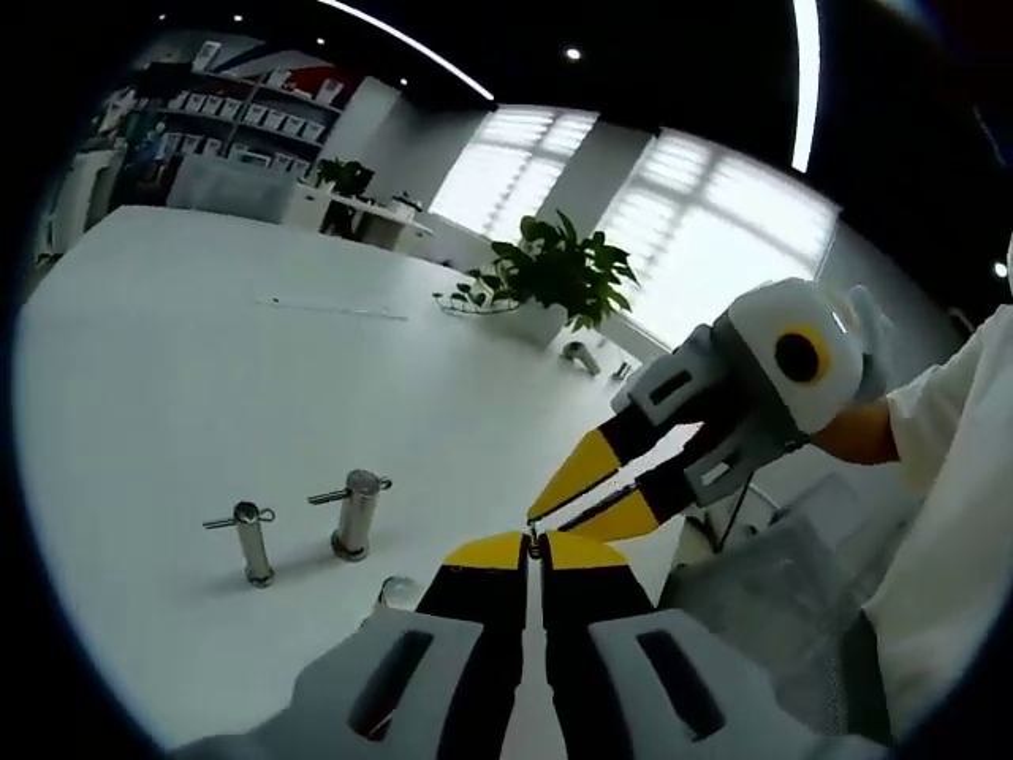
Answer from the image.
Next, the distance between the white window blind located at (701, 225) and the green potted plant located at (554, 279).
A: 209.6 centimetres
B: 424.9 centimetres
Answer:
A
